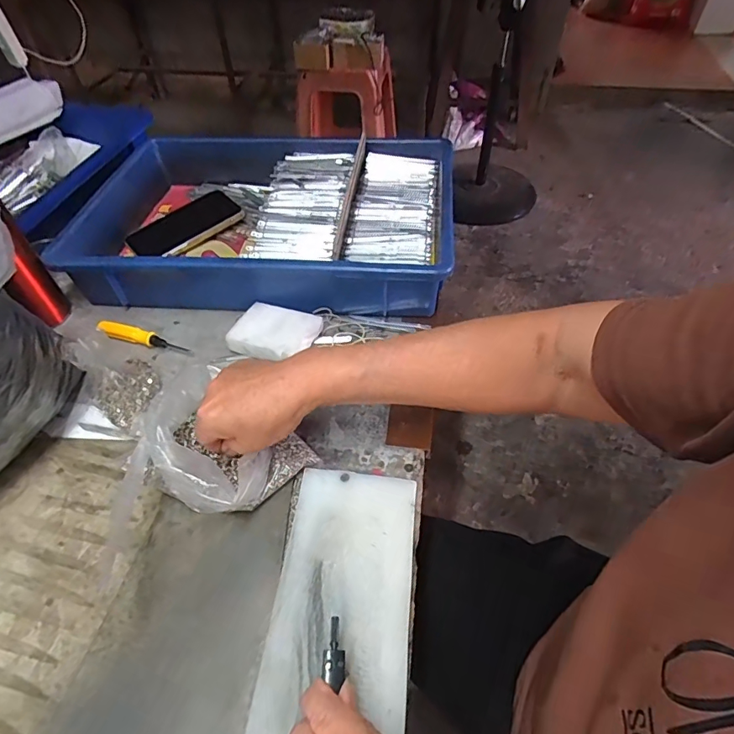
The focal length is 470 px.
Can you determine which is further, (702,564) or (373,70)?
(373,70)

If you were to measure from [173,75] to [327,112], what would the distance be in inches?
35.93

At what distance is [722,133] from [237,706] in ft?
7.92

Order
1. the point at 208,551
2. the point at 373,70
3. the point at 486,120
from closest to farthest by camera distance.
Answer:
1. the point at 208,551
2. the point at 373,70
3. the point at 486,120

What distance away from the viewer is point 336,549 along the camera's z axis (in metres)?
0.35

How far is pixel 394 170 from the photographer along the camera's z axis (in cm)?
61.2

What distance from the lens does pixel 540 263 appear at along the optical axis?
4.946 feet

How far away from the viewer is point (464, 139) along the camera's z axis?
2.01 m

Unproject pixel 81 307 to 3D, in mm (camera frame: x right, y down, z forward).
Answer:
(-333, -69, 548)

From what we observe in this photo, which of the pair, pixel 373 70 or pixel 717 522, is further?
pixel 373 70

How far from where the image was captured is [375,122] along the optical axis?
1562 mm

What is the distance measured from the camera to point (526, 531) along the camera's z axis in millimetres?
1002

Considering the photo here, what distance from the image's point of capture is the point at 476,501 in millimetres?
1033

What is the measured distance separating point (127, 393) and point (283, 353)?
0.15 m

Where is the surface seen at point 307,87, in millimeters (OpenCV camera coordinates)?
(-192, -904, 1525)

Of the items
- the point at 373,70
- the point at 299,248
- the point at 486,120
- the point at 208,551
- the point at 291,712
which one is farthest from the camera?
the point at 486,120

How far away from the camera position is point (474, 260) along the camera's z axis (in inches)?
60.61

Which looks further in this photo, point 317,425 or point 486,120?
point 486,120

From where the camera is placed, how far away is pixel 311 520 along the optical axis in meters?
0.36

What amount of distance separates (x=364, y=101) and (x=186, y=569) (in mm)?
1556

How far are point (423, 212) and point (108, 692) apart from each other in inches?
20.17

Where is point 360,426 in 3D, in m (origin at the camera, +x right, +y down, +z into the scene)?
(-0.006, 0.054, 0.427)

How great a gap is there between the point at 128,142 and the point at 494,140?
170.1cm
